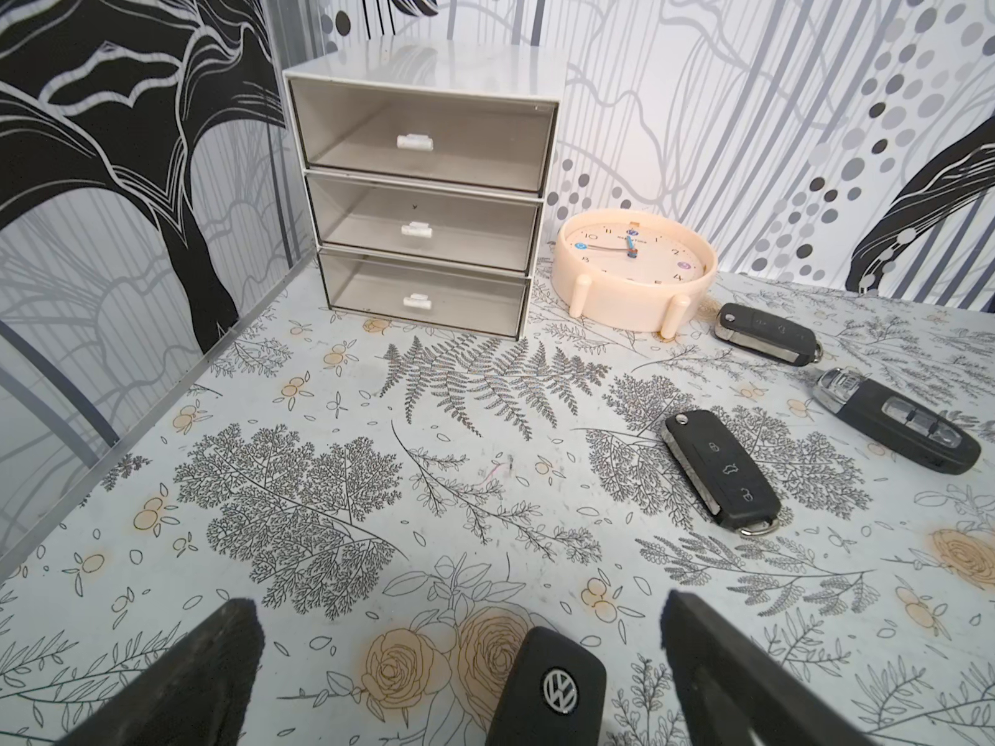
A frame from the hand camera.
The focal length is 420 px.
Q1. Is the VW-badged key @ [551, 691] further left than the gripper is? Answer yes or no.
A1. No

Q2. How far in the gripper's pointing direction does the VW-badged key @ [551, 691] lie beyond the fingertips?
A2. ~2.5 centimeters

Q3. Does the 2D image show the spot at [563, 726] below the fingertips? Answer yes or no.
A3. Yes

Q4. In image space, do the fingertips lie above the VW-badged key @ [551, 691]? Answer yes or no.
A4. Yes

